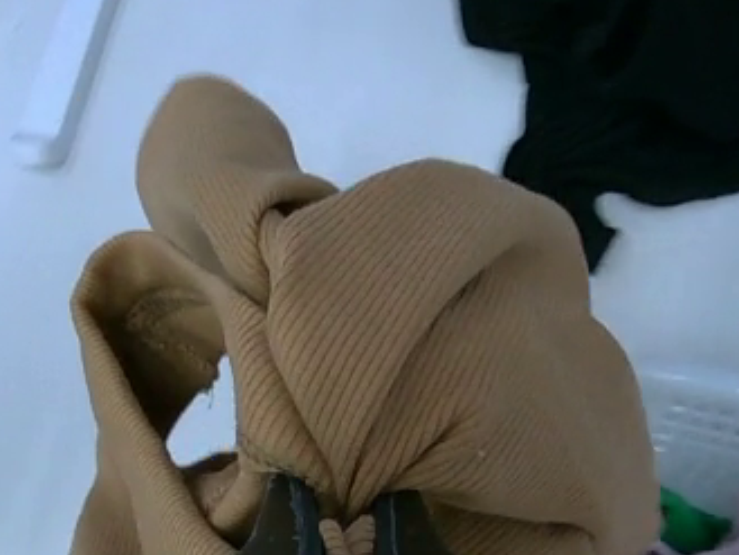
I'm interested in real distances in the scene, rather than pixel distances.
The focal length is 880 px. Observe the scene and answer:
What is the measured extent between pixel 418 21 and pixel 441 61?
0.122 feet

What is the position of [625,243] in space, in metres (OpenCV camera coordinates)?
(0.151, -0.019, 0.526)

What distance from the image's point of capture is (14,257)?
0.58 metres

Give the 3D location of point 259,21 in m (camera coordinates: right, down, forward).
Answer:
(-0.077, -0.176, 0.633)

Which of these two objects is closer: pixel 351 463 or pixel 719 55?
pixel 351 463

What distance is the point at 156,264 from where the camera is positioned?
0.507 feet

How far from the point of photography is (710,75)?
47.8 cm

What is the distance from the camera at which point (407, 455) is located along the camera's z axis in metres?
0.13

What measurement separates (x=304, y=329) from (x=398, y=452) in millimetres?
24

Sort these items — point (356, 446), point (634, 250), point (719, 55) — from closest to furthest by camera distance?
point (356, 446)
point (719, 55)
point (634, 250)

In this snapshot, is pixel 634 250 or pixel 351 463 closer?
pixel 351 463

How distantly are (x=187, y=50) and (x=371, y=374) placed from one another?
1.804 feet

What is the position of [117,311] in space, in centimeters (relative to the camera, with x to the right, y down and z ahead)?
(-4.7, 0.6, 16.3)

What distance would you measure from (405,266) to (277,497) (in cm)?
3.9

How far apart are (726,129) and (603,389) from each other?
0.39 meters

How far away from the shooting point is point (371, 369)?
0.13 meters

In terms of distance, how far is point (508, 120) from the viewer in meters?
0.57

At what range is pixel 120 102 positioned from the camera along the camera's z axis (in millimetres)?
623

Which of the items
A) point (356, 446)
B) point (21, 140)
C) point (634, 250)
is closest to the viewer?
point (356, 446)

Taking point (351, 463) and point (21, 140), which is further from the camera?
point (21, 140)

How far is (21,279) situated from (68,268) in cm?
3.3

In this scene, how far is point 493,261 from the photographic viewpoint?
0.462 ft

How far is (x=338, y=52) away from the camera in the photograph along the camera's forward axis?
613 millimetres
